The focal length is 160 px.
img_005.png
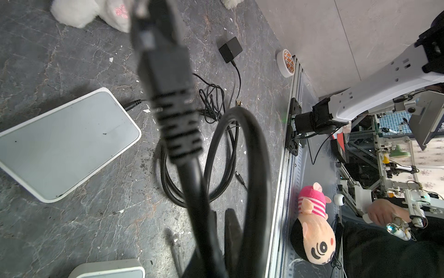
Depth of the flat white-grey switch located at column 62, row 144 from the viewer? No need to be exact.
15 centimeters.

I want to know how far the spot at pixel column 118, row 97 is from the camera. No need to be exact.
21 centimeters.

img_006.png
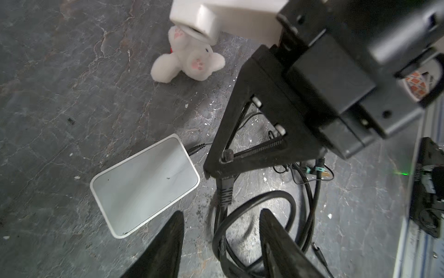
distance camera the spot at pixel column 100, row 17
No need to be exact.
23 centimeters.

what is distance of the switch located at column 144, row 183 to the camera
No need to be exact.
18 centimeters.

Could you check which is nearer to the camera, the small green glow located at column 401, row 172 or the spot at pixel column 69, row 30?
The spot at pixel column 69, row 30.

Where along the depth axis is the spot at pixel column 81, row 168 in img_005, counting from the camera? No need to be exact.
16 centimeters.

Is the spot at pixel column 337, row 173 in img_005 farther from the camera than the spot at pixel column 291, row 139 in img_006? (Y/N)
Y.

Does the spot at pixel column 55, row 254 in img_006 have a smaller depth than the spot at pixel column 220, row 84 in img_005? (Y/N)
Y.

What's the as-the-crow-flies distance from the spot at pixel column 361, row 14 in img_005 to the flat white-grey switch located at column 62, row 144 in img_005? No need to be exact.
80 centimeters.

